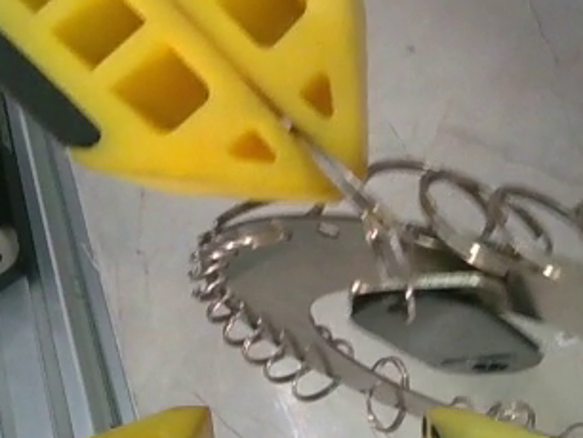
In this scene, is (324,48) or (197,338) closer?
(324,48)

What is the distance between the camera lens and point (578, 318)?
0.11 metres

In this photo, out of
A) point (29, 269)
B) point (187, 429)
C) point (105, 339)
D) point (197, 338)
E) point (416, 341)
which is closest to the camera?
point (187, 429)

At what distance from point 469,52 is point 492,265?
20.9 cm

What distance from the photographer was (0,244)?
37.9 cm

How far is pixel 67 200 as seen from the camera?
381 mm

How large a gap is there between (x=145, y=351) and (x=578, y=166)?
0.19m

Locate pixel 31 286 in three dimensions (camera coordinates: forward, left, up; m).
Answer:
(0.375, 0.128, -0.033)

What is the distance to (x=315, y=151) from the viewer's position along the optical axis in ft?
0.35

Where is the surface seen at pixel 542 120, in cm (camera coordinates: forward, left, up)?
(27.6, -9.4, 3.7)

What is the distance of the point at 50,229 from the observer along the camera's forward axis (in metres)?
0.38

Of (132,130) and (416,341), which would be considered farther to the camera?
(416,341)

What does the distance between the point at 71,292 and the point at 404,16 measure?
20.0 cm

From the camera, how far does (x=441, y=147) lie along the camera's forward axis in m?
0.29

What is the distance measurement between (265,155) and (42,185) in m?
0.31

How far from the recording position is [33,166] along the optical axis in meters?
0.40

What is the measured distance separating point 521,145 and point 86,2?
0.21 metres

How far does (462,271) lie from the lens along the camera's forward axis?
0.11 metres

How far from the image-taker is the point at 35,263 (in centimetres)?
37.8

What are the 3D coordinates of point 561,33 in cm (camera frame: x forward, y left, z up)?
(28.5, -10.5, 7.3)

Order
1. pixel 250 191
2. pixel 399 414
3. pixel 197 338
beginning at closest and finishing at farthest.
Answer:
pixel 250 191
pixel 399 414
pixel 197 338

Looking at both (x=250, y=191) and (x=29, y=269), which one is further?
(x=29, y=269)

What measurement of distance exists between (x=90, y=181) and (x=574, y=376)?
24.6cm
